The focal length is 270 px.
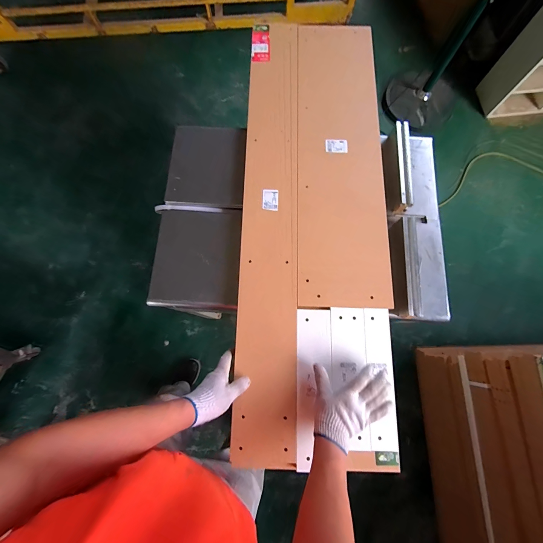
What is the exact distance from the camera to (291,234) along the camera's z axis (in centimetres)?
67.2

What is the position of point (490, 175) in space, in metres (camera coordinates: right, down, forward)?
(1.244, -0.546, 1.512)

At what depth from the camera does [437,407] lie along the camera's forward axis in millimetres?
1084

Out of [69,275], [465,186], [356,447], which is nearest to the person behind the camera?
[356,447]

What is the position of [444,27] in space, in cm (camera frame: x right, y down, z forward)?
(106.2, -150.0, 163.3)

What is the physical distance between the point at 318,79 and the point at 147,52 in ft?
4.318

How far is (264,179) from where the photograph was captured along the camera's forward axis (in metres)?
0.701

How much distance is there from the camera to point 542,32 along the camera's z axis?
127.7cm

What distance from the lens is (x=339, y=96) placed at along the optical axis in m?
0.769

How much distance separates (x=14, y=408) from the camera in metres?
1.256

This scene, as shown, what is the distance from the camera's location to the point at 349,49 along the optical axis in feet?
2.644

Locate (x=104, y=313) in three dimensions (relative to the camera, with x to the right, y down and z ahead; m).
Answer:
(-0.876, 0.220, 1.392)

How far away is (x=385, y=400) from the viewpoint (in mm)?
545

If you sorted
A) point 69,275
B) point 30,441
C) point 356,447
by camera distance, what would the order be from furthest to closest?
point 69,275 → point 356,447 → point 30,441

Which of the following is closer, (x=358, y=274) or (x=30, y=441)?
(x=30, y=441)

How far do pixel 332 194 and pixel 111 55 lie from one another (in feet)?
5.431

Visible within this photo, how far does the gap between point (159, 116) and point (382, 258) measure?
1.743m

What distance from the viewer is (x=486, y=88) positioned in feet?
5.138

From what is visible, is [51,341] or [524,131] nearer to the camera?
[51,341]

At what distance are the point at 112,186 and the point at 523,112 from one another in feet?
8.319

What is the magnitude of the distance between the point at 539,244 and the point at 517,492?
1291 mm

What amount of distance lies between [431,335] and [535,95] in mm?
1534

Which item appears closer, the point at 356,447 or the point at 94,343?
the point at 356,447
